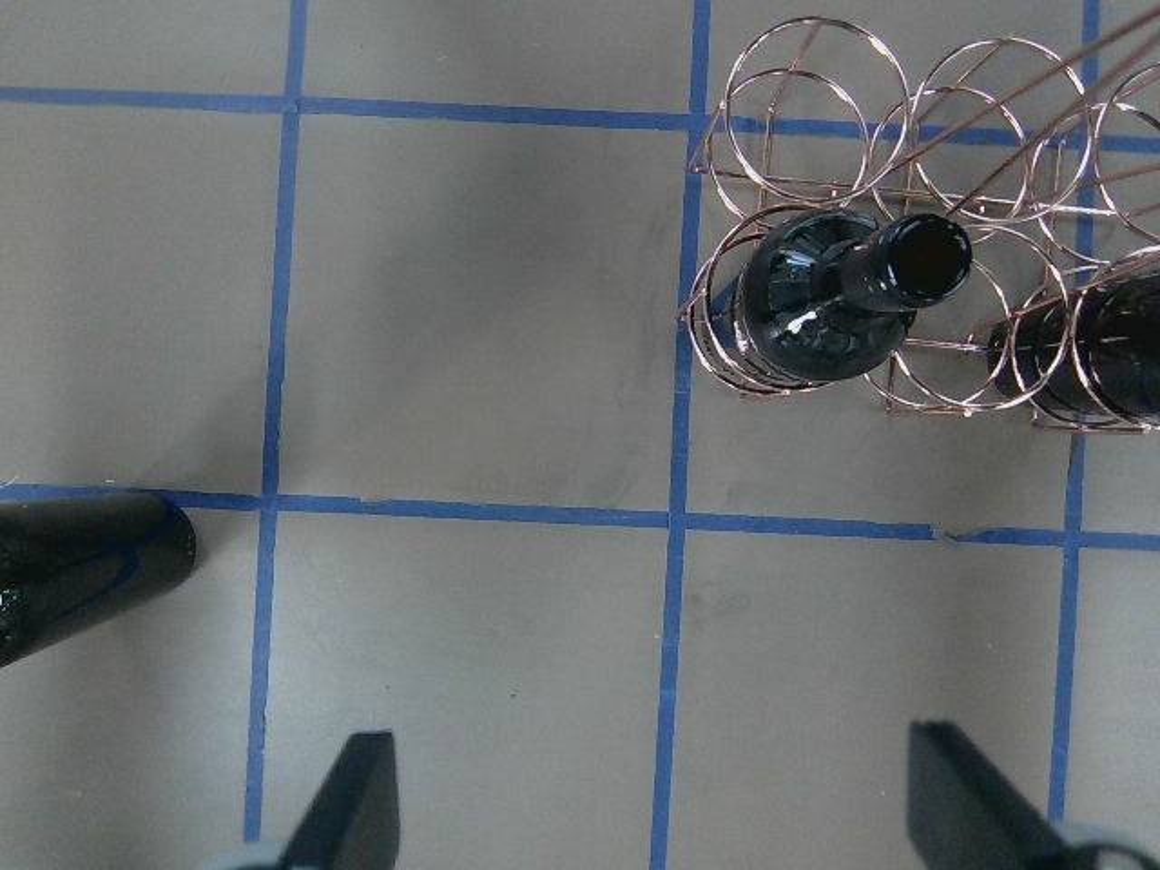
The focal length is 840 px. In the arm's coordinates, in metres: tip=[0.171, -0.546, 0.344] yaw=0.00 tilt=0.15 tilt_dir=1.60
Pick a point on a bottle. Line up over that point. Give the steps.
Bottle: at (831, 290)
Spot straight below the gripper: (610, 563)
Error right in the image ≈ 0.078 m
Error up in the image ≈ 0.117 m
Image right, in the arm's axes = (cos(yaw), sin(yaw)) = (cos(0.00), sin(0.00)) = (1.000, 0.000)
Image up, in the arm's axes = (-sin(yaw), cos(yaw)) = (0.000, 1.000)
Move = error right * image right + error up * image up = 0.078 * (1.000, 0.000) + 0.117 * (0.000, 1.000) = (0.078, 0.117) m
Target = tip + move = (0.171, -0.546) + (0.078, 0.117) = (0.249, -0.429) m
Length of the move = sqrt(0.078^2 + 0.117^2) = 0.141 m
Lined up before the move (within 0.02 m)? 0.141 >= 0.02, so no
